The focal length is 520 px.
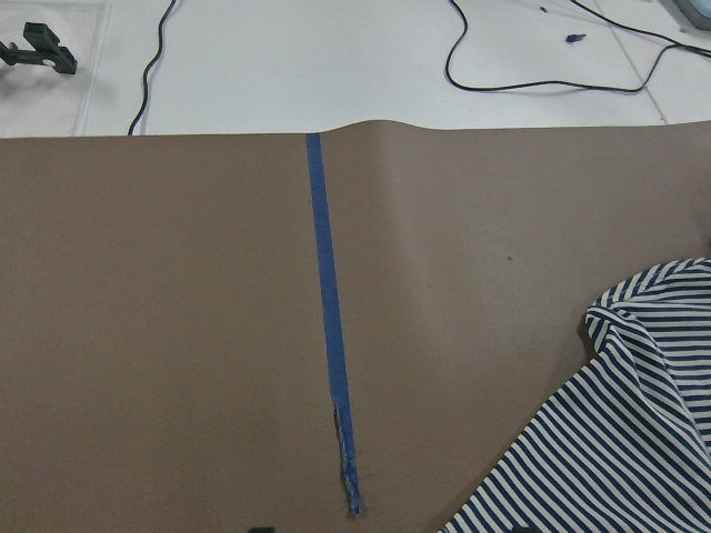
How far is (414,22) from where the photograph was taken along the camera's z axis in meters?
0.630

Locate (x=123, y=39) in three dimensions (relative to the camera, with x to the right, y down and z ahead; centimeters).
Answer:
(-25.4, -25.2, 56.4)

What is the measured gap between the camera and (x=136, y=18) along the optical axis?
0.582 m

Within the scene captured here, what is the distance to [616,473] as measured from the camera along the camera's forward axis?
0.275m

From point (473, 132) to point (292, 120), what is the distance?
21.0cm

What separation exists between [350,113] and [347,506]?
1.320ft

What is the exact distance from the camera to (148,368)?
0.929 feet

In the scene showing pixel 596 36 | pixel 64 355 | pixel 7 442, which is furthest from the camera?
pixel 596 36

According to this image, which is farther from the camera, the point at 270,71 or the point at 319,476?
the point at 270,71

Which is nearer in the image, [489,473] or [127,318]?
[489,473]

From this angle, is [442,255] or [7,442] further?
[442,255]

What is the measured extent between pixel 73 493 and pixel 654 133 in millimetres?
464

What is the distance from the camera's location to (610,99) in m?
0.594

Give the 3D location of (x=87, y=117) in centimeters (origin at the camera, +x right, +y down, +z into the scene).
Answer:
(-26.3, -14.9, 50.4)

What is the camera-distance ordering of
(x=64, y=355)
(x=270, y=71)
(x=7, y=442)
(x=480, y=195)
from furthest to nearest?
(x=270, y=71)
(x=480, y=195)
(x=64, y=355)
(x=7, y=442)

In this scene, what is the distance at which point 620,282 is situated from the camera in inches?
13.33

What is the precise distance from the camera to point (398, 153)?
37.6 cm

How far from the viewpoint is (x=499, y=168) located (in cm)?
38.0

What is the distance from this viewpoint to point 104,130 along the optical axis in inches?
19.63

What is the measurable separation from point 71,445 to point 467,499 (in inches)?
7.96

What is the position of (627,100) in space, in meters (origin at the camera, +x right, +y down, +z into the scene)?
(0.313, -0.196, 0.596)

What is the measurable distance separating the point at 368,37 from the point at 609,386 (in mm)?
482

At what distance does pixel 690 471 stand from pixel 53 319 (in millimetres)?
358
